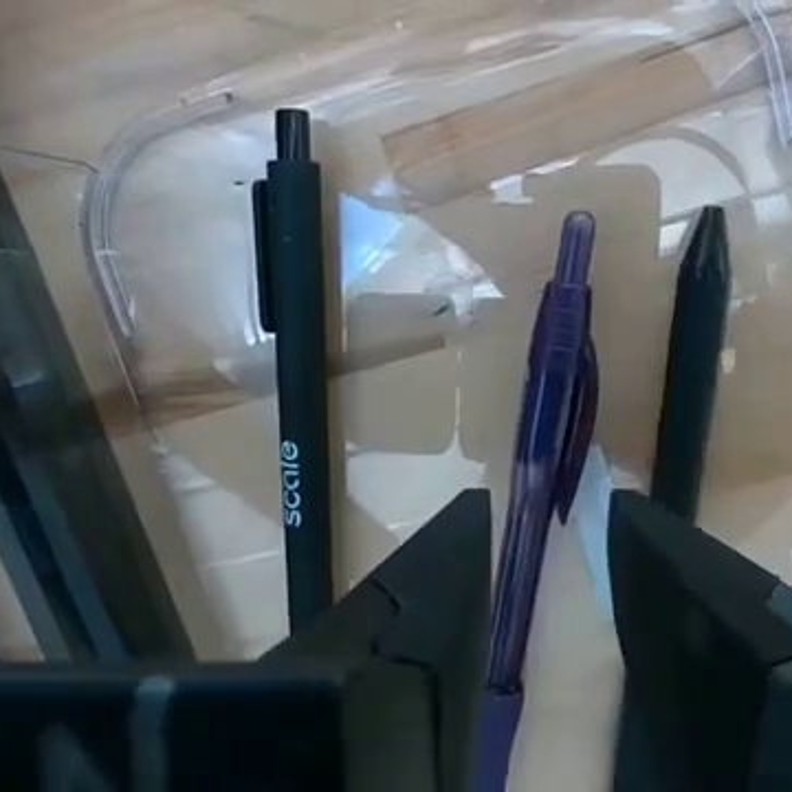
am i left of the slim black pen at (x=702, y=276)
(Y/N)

Y.

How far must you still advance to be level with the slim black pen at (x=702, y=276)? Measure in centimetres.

4.1 cm.

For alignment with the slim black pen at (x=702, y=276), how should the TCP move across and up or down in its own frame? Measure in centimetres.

Right 3.0 cm and up 3.1 cm.

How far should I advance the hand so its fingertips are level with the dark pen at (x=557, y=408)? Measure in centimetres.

3.3 cm.

